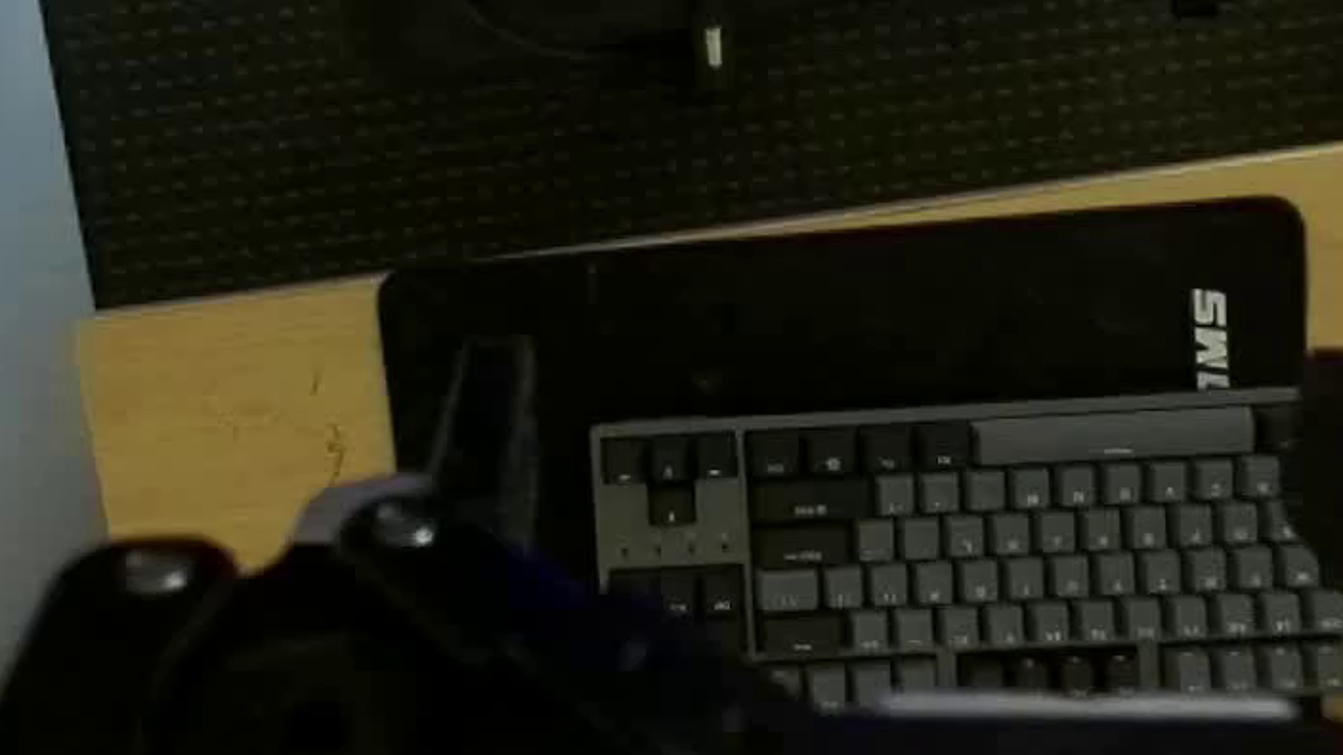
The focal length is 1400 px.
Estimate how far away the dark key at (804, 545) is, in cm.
61.1
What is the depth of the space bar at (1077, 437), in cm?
59.5
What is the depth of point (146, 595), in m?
0.104
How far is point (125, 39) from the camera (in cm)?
144.4
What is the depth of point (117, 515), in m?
0.650
